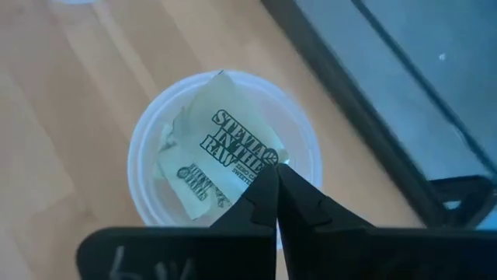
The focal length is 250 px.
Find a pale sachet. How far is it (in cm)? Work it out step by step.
Position in the image: (223, 133)
Edge pixels: (196, 163), (258, 112)
Apparent size = √((258 − 196)² + (163 − 112)²) = 80 px
Physical size ≈ 3.8 cm
Depth = focal length × physical size ÷ apparent size = 250 × 3.8 ÷ 80 = 11.9 cm
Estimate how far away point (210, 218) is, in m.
0.13
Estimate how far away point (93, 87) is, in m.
0.21
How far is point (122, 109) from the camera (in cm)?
21.3
